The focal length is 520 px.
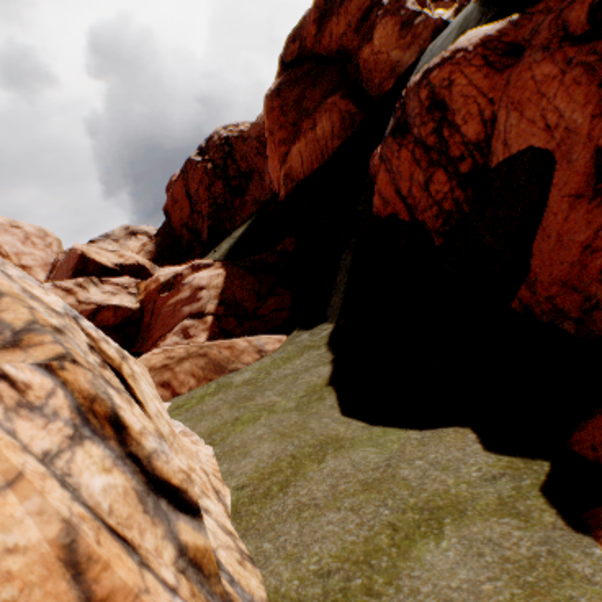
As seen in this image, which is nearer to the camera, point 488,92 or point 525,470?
point 525,470

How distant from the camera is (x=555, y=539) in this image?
6.69m

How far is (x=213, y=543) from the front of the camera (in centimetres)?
652

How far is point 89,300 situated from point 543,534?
23644mm

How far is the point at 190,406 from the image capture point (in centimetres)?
1470

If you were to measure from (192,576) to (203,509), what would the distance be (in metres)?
2.29

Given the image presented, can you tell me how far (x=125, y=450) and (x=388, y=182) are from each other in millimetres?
14355

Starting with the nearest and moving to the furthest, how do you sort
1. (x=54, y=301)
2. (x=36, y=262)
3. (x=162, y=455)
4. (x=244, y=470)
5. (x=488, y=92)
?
(x=162, y=455) < (x=54, y=301) < (x=244, y=470) < (x=488, y=92) < (x=36, y=262)

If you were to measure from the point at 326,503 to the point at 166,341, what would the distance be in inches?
587

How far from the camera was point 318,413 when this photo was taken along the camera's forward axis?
1217 centimetres

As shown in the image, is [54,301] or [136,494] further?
[54,301]

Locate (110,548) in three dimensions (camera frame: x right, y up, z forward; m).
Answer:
(-1.60, -2.08, 3.99)

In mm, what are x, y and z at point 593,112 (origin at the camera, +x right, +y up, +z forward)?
(5752, 3694, 12219)

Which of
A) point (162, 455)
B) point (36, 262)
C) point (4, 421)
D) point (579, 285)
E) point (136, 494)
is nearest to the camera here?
point (4, 421)

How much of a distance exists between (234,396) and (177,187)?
44034 mm

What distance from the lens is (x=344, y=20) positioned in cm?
2979

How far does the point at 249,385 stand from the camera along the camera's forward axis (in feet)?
49.8

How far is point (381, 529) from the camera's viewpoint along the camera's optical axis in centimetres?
749

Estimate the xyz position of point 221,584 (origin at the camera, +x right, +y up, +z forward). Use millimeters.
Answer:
(-875, -3114, 5322)

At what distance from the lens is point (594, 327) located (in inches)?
436

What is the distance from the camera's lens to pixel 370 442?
10082 millimetres

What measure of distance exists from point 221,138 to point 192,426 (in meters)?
43.6

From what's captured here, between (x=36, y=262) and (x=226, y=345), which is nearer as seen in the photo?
(x=226, y=345)
